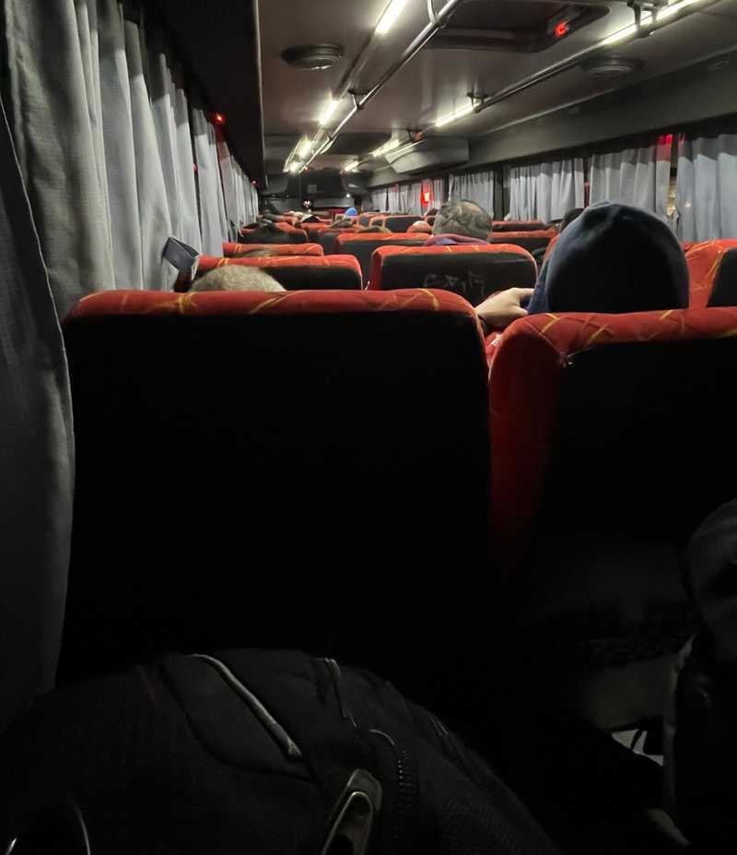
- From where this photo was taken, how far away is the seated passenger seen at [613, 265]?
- 1.28m
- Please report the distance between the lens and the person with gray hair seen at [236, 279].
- 1.48m
